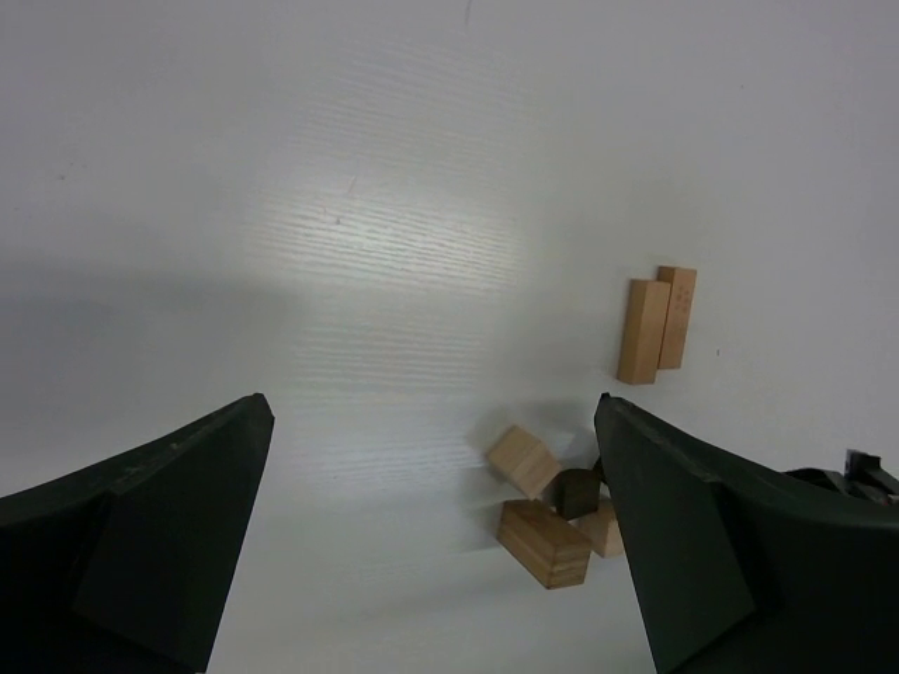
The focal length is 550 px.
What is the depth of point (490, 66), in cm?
30.6
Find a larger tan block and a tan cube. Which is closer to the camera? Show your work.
Larger tan block: at (551, 548), depth ≈ 33.0 cm
Tan cube: at (600, 525), depth ≈ 39.6 cm
Compare the depths: 33.0 < 39.6
Closer: larger tan block
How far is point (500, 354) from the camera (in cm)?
34.8
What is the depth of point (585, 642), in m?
0.45
